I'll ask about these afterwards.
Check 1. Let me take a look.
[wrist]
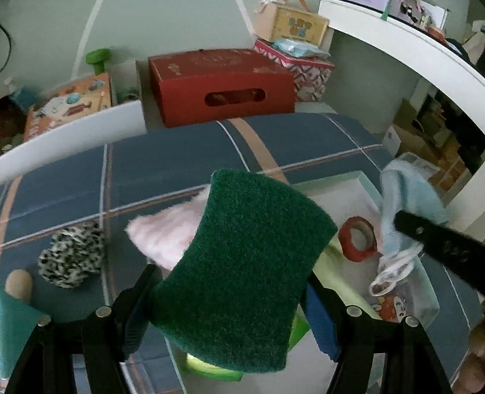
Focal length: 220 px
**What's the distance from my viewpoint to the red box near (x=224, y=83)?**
43.0 cm.

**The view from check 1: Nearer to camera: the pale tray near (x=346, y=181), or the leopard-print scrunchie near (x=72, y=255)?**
The leopard-print scrunchie.

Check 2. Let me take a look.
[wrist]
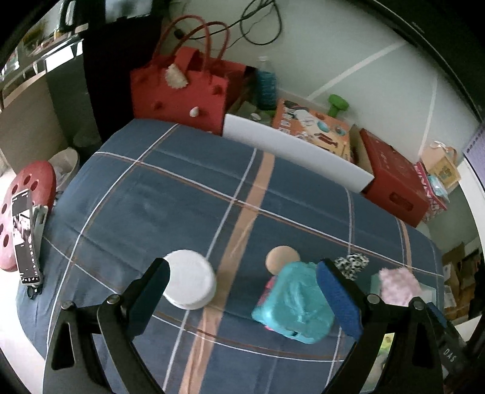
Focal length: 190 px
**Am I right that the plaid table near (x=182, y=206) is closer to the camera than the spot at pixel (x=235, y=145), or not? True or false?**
True.

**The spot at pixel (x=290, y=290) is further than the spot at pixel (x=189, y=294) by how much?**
3.0 cm.

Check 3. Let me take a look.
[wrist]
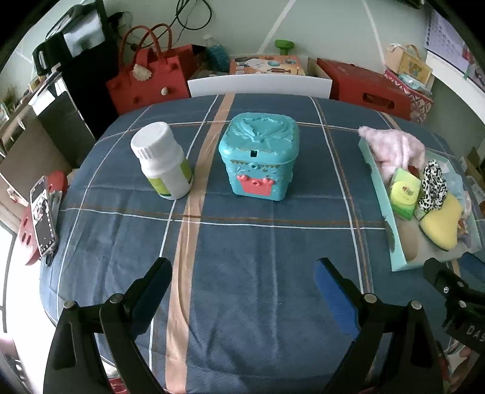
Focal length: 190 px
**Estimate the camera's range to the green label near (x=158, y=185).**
22.0 cm.

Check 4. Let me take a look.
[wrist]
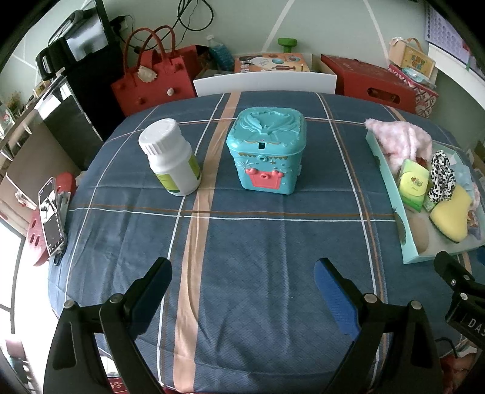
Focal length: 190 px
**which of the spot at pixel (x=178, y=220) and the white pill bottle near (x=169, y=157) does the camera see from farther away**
The spot at pixel (x=178, y=220).

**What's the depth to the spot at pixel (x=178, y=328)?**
15.9 cm.

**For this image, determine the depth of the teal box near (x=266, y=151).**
16.8 cm.

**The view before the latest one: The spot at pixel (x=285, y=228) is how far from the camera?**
21.2 cm.

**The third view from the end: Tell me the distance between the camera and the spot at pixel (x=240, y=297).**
23.1 cm.

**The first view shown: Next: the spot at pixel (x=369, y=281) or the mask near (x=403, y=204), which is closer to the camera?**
The mask near (x=403, y=204).

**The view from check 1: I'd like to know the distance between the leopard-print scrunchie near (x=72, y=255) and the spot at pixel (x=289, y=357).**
22.2 cm.

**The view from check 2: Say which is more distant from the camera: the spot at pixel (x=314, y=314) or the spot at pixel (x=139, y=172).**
The spot at pixel (x=139, y=172).

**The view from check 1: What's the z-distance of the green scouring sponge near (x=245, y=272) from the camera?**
9.3 cm.

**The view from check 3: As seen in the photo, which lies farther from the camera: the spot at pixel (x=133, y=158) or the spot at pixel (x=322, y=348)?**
The spot at pixel (x=133, y=158).

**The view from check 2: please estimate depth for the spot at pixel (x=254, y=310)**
21.9 cm.

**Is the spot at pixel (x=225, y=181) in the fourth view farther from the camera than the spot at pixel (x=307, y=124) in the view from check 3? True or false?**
False.

